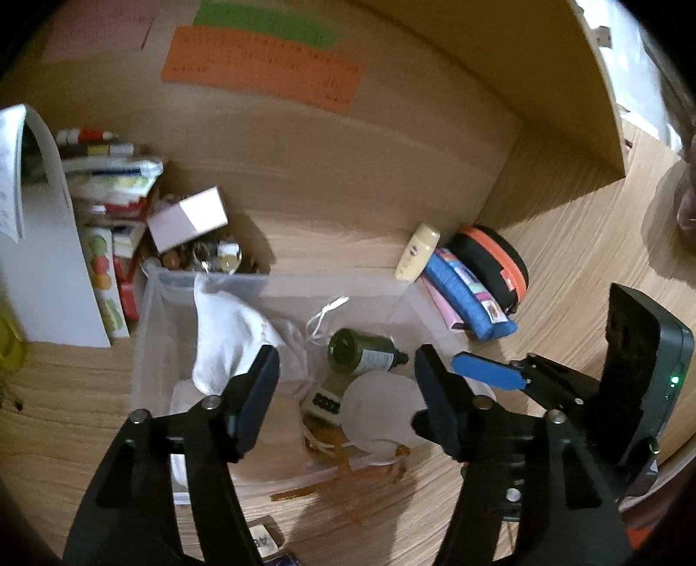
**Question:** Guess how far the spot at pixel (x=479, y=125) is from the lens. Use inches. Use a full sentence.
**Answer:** The spot at pixel (x=479, y=125) lies at roughly 12.7 inches from the camera.

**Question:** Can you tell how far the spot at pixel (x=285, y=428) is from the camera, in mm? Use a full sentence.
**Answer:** In camera coordinates, the spot at pixel (x=285, y=428) has a depth of 116 millimeters.

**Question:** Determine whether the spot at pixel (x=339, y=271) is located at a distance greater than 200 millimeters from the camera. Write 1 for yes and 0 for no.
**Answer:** 1

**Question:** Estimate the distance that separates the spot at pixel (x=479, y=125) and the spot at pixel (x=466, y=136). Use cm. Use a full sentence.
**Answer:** A string stretched from the spot at pixel (x=479, y=125) to the spot at pixel (x=466, y=136) would measure 3.2 centimeters.

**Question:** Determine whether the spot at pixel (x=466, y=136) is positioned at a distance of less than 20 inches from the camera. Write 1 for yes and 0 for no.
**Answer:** 1

